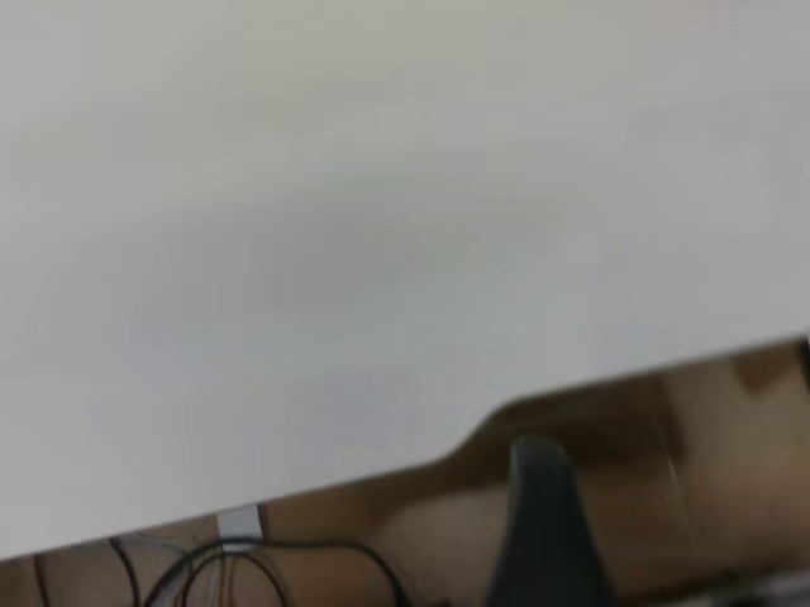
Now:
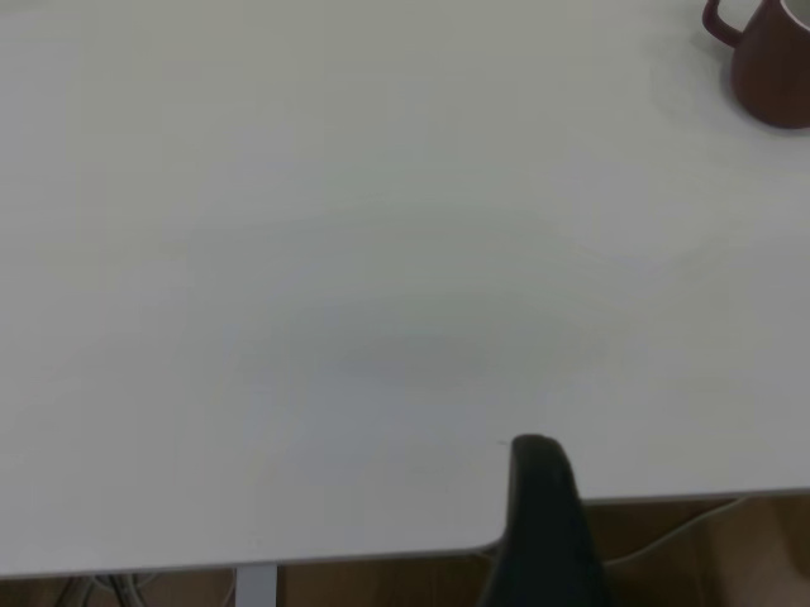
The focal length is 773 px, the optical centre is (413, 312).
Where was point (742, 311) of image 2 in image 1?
[675, 175]
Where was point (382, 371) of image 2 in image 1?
[314, 296]
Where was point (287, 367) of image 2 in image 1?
[212, 307]
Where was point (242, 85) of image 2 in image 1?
out of view
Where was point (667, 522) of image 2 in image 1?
hidden
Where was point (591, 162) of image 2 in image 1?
[503, 31]
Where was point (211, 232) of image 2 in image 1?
[100, 169]
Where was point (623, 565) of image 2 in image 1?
[583, 411]
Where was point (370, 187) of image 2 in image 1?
[267, 93]
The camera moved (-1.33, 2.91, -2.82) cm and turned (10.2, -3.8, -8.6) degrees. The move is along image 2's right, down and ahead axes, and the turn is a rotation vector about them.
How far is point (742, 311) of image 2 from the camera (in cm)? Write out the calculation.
In image 1: (675, 175)
Lens distortion: small
Corrected for the turn = (675, 175) rotated by (-10.2, 3.8, 8.6) degrees = (738, 357)
Shift in y = 357 - 311 = 46 px
Pixels from centre = 357 - 312 = 45 px
Depth = (focal length * move down - pixels from centre * move ahead) / shift = (773 * 2.91 - 45 * (-2.82)) / 46 = (2249.43 - (-126.9)) / 46 = 2376.33 / 46 = 51.7 cm
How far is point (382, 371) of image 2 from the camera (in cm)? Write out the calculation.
In image 1: (314, 296)
Lens distortion: small
Corrected for the turn = (314, 296) rotated by (-10.2, 3.8, 8.6) degrees = (358, 423)
Shift in y = 423 - 371 = 52 px
Pixels from centre = 423 - 312 = 111 px
Depth = (focal length * move down - pixels from centre * move ahead) / shift = (773 * 2.91 - 111 * (-2.82)) / 52 = (2249.43 - (-313.02)) / 52 = 2562.45 / 52 = 49.3 cm
